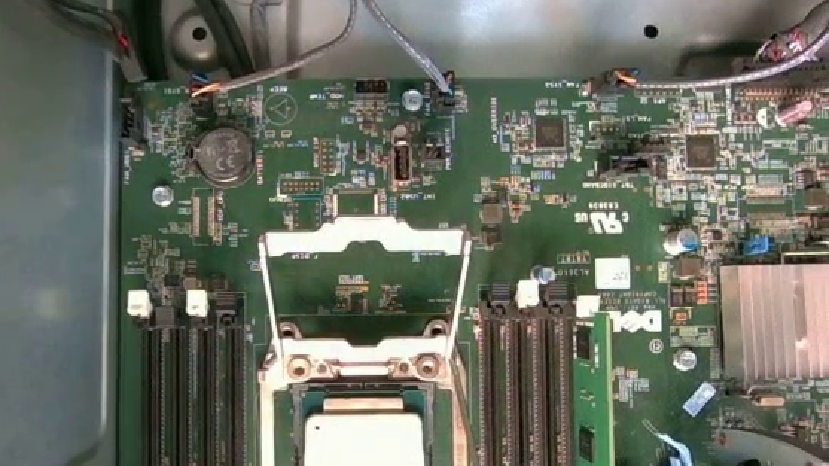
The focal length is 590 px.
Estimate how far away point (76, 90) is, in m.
0.193
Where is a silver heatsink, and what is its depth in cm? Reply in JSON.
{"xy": [773, 323], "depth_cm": 20.9}
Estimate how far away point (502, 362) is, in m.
0.216
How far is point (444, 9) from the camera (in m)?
0.241
